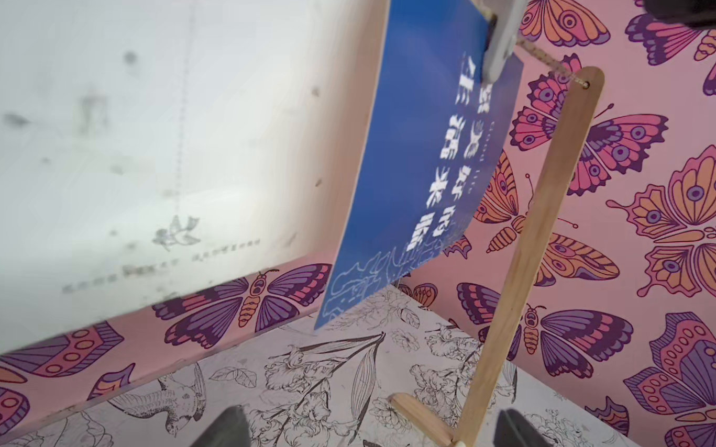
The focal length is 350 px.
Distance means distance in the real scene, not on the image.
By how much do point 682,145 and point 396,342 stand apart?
0.554 meters

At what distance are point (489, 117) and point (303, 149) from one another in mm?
101

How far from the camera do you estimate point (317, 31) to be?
8.2 cm

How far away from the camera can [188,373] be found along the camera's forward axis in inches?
20.03

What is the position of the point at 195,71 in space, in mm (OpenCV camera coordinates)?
(-30, -27, 68)

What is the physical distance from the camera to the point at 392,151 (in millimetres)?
101

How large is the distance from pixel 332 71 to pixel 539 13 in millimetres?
707

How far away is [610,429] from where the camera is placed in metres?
0.563

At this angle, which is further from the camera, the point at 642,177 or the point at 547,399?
the point at 547,399

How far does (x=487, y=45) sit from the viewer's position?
5.31 inches

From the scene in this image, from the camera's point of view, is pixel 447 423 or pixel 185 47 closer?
pixel 185 47

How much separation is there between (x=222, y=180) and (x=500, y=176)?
0.695 meters

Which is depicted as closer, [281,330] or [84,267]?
[84,267]

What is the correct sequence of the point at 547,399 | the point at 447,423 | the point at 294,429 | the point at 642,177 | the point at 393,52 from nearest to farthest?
1. the point at 393,52
2. the point at 294,429
3. the point at 447,423
4. the point at 642,177
5. the point at 547,399

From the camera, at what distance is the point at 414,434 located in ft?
1.609

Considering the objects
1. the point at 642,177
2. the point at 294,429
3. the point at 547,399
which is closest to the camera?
the point at 294,429

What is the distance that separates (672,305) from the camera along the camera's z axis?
21.44 inches

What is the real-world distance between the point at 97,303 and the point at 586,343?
0.763 meters

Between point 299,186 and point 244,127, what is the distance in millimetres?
26

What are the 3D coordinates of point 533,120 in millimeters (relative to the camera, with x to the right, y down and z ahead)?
(328, -180, 643)

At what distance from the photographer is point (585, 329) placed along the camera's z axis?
2.079 ft

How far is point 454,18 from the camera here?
0.109 m

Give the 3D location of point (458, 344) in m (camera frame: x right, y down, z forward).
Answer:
(0.203, 0.229, 0.700)
